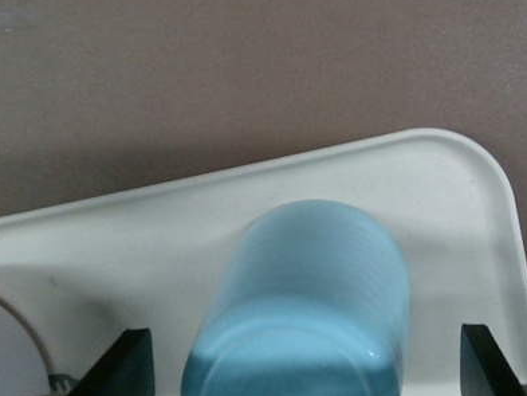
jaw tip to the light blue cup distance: 4 centimetres
